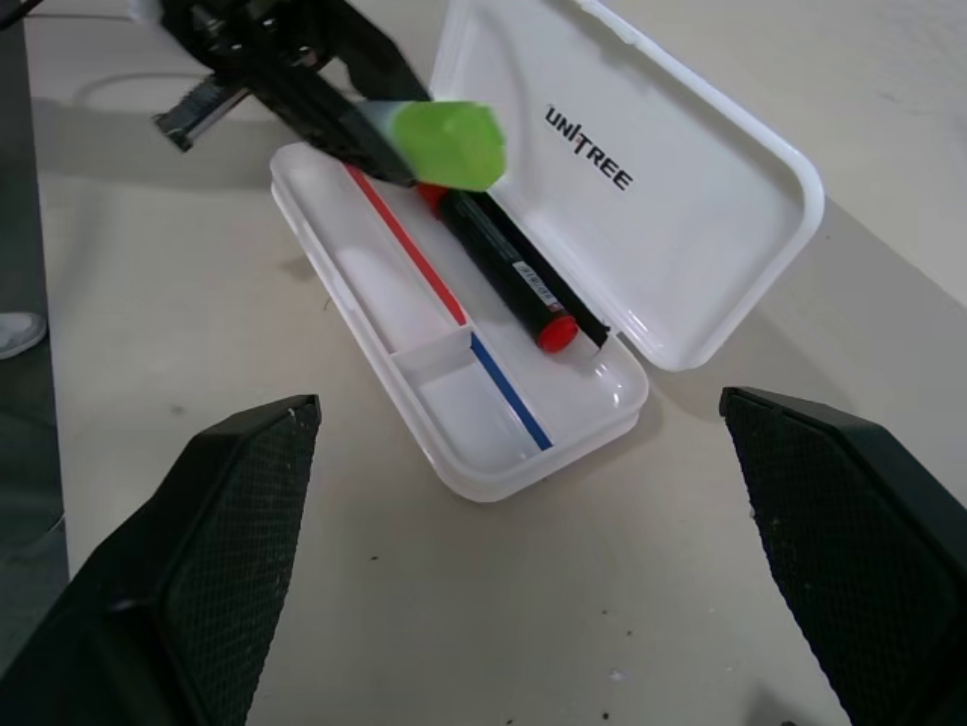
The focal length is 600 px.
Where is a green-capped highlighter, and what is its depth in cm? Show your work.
Pixel: (447, 139)
Edges: (432, 102), (432, 183)
Apparent size = 183 - 102 = 81 px
Real size ≈ 2.7 cm
Distance from the camera = focal length · real size / apparent size = 600 · 2.7 / 81 = 20.0 cm
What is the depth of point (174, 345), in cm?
23.4
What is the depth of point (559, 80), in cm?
24.0
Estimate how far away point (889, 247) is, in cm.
29.7
